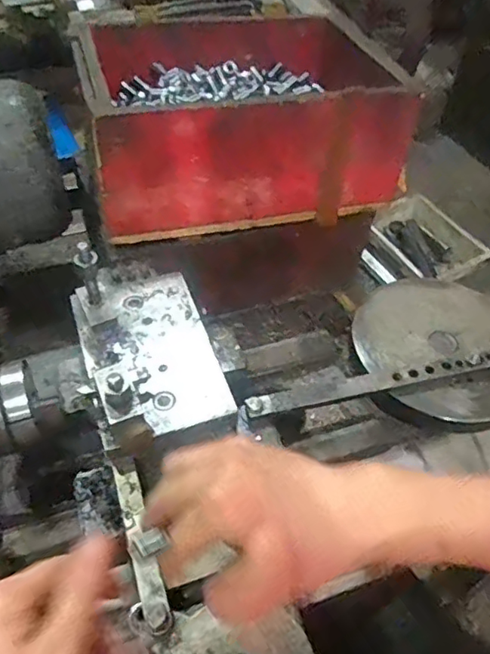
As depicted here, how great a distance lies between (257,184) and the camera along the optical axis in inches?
25.26

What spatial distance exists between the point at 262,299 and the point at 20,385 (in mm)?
447

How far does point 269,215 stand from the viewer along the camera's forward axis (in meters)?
0.675

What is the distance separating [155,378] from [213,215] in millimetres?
232

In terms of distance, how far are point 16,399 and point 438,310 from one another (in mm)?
452

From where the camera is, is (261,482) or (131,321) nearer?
(261,482)

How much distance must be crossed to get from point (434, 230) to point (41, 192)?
2.026 feet

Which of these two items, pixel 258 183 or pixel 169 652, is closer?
pixel 169 652

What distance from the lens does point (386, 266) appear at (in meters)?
0.892

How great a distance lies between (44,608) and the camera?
0.861 ft

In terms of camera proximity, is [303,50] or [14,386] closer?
[14,386]

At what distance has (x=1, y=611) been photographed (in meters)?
0.257

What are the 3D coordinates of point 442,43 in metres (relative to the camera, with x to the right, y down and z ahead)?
(0.810, -1.166, 2.341)

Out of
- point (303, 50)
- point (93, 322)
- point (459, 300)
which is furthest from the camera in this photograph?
point (303, 50)

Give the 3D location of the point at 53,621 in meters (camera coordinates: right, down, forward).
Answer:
(-0.088, 0.135, 0.258)

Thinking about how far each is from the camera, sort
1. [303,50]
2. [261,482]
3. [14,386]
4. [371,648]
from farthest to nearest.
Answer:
[303,50], [371,648], [14,386], [261,482]

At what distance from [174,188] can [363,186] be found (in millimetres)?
234

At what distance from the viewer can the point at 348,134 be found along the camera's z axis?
2.058ft

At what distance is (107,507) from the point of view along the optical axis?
48.1cm

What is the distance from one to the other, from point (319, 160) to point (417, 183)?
5.678 feet

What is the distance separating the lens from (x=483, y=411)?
0.570 metres

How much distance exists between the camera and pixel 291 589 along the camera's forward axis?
0.275 meters

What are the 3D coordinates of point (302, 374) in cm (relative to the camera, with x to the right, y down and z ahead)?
(6.4, 5.3, 63.4)
